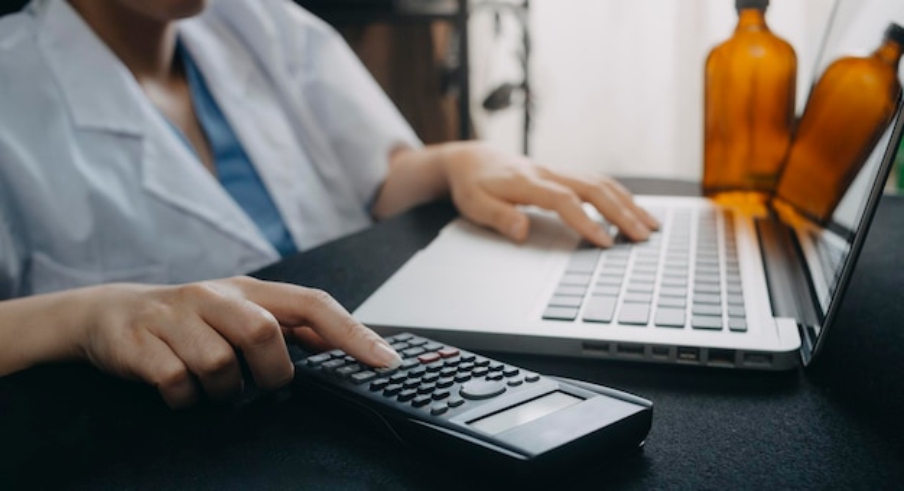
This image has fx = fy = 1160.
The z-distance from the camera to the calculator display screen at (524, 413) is 49.8 centimeters.
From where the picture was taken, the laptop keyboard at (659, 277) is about 66.3 centimeters away.
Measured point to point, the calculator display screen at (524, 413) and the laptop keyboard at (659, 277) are 19.4 centimeters apart.
